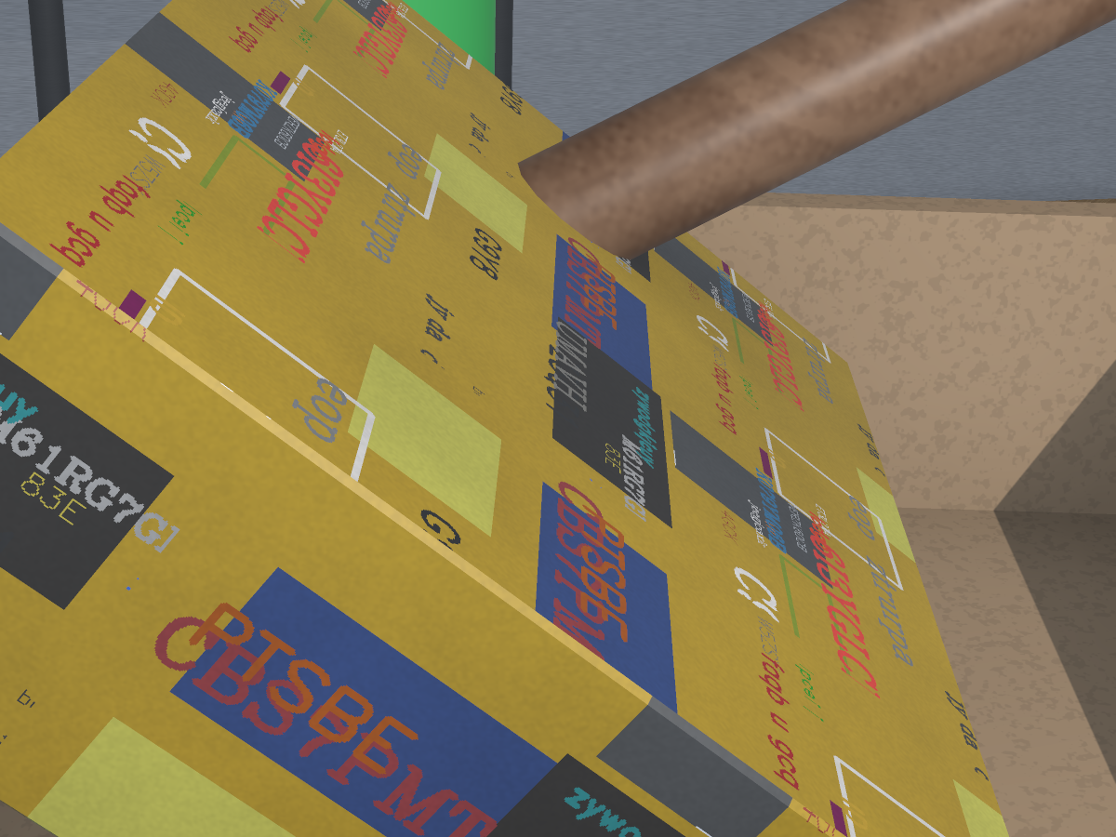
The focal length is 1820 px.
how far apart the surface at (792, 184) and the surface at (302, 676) 294.1 centimetres
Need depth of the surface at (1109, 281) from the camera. 40.1 centimetres
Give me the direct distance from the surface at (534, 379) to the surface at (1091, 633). 17.9 centimetres
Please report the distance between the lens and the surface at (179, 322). 18.4 centimetres
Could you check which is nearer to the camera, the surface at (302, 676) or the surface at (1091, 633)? The surface at (302, 676)
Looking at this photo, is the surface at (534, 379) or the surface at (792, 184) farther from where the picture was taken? The surface at (792, 184)
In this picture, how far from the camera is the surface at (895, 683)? 25.1 centimetres
